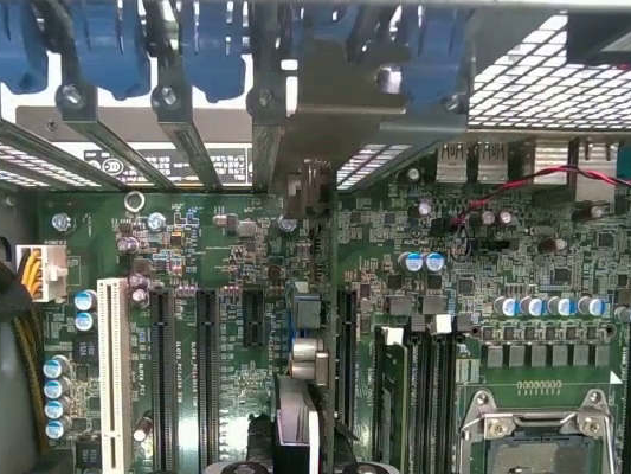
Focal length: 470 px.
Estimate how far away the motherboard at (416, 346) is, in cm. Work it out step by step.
Real size ≈ 27.3 cm
Opposite edges: (46, 319), (627, 362)
Size in the image = √((627 − 46)² + (362 − 319)²) = 583 px
Distance = focal length × real size / size in the image = 470 × 27.3 / 583 = 22.0 cm
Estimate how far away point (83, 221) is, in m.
0.205
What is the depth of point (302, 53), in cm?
9.2
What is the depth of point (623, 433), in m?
0.226
